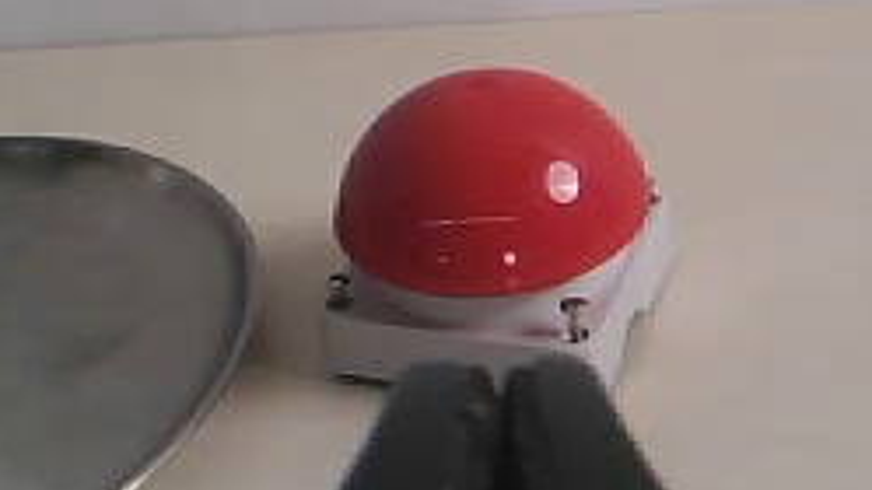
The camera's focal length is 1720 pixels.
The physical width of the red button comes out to 8.7 centimetres.
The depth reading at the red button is 46.5 centimetres.
